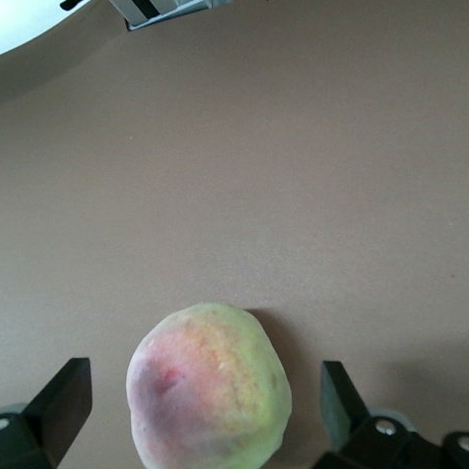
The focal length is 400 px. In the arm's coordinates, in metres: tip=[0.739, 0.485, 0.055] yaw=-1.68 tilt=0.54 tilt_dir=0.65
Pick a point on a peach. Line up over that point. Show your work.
Peach: pixel (210, 389)
Where the gripper would land: (209, 369)
Gap right in the picture ≈ 0.006 m
Gap up in the picture ≈ -0.006 m
Picture right, in the arm's axes = (cos(yaw), sin(yaw)) = (cos(-1.68), sin(-1.68)) = (-0.109, -0.994)
Picture up, in the arm's axes = (-sin(yaw), cos(yaw)) = (0.994, -0.109)
Move = gap right × picture right + gap up × picture up = 0.006 × (-0.109, -0.994) + (-0.006) × (0.994, -0.109) = (-0.007, -0.005) m
New position = tip + move = (0.739, 0.485) + (-0.007, -0.005) = (0.732, 0.480) m
Distance to move = √((-0.007)² + (-0.005)²) = 0.009 m
Lined up before the move (within 0.02 m)? 0.009 < 0.02, so yes
